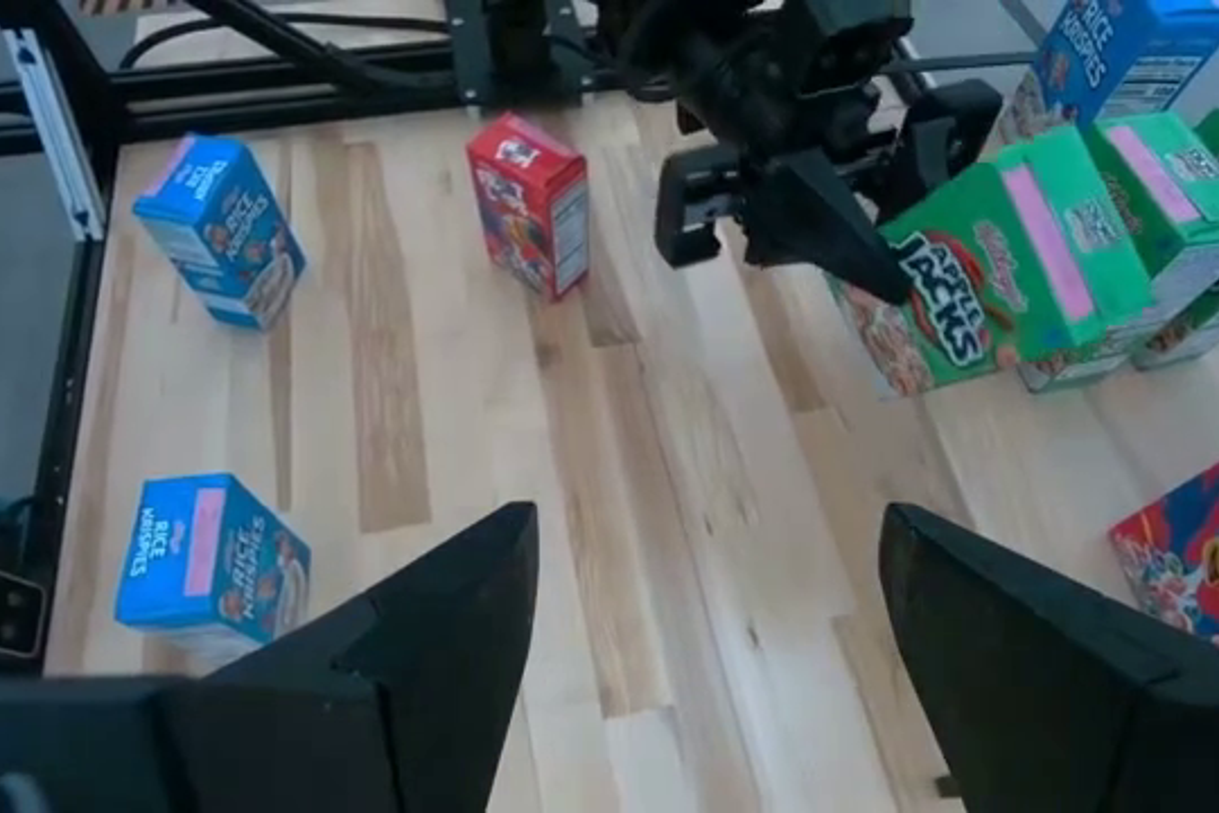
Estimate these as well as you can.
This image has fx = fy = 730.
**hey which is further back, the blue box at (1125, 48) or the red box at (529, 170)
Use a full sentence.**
Between the red box at (529, 170) and the blue box at (1125, 48), the one that lies farther from the camera is the red box.

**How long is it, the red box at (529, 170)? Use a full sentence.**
End to end, the red box at (529, 170) spans about 13.3 cm.

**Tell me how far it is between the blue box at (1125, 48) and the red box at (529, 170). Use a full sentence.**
The estimated distance from the red box at (529, 170) to the blue box at (1125, 48) is 34.7 cm.

